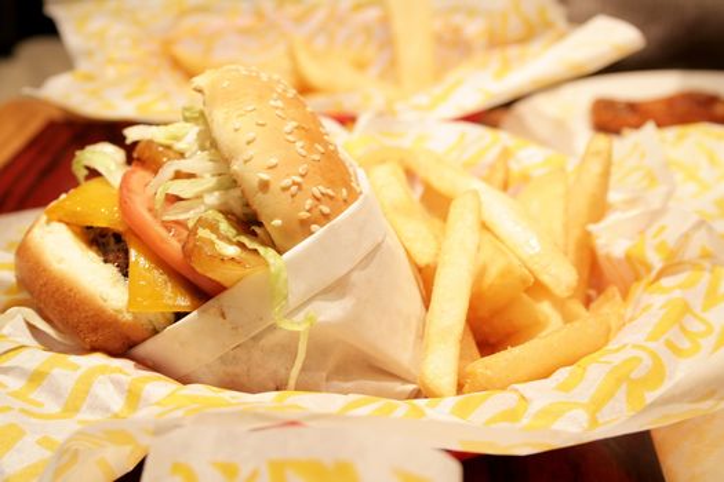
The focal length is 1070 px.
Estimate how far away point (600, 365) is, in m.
0.352
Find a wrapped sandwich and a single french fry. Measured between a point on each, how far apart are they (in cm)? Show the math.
Wrapped sandwich: at (232, 251), depth ≈ 33.5 cm
Single french fry: at (450, 298), depth ≈ 35.9 cm
Difference in the image plane ≈ 7.2 cm
Depth difference = 35.9 − 33.5 = 2.4 cm
Straight-line distance = √(difference in the image plane² + depth difference²) = √(7.2² + 2.4²) = 7.6 cm
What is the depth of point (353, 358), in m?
0.365
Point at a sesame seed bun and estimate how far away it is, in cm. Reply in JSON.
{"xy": [276, 152], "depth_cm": 35.0}
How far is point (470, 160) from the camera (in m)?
0.491
